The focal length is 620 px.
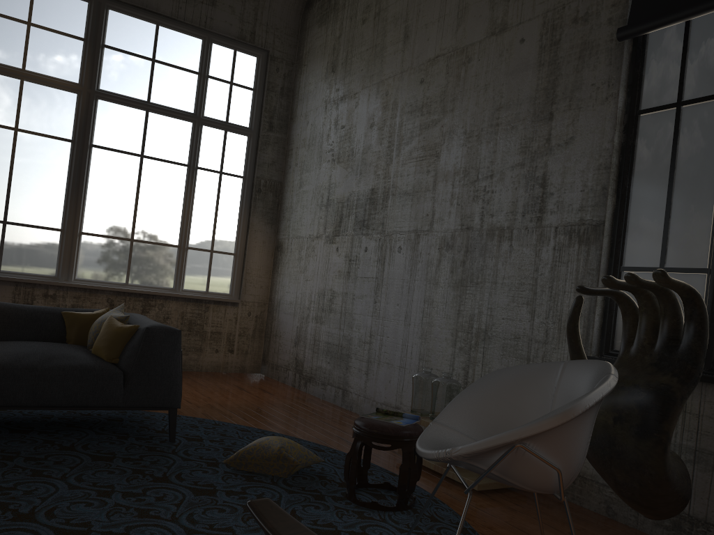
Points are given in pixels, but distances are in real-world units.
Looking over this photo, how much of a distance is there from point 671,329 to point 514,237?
1.75m

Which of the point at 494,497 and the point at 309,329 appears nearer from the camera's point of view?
the point at 494,497

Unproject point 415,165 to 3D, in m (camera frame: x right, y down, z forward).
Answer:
(0.56, -1.17, 5.93)

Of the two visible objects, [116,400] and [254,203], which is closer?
[116,400]

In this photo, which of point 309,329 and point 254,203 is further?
point 254,203

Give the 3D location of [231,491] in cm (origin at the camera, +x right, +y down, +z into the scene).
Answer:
(-72, 117, 353)

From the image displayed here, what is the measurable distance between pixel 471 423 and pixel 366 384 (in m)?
3.35

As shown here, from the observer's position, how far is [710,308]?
3.52 metres

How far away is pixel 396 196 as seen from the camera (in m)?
6.15

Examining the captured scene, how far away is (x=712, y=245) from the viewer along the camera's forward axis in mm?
3561

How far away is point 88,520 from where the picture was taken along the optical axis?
2.91m

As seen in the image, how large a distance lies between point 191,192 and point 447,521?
572 centimetres

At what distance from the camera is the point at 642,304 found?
3316 millimetres

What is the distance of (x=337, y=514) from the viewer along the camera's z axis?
132 inches

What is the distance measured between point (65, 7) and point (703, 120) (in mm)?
6700

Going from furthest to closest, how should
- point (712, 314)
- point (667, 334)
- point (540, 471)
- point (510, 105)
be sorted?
1. point (510, 105)
2. point (712, 314)
3. point (667, 334)
4. point (540, 471)

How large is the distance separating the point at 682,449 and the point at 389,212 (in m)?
3.53

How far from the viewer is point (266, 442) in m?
3.98

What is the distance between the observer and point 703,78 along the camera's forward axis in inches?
147

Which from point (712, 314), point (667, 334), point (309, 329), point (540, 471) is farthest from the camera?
point (309, 329)

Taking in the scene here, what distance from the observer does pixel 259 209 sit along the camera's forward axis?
327 inches

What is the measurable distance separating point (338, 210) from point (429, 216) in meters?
1.69

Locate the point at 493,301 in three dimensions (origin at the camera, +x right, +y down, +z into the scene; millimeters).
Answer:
(1075, 109, 4874)
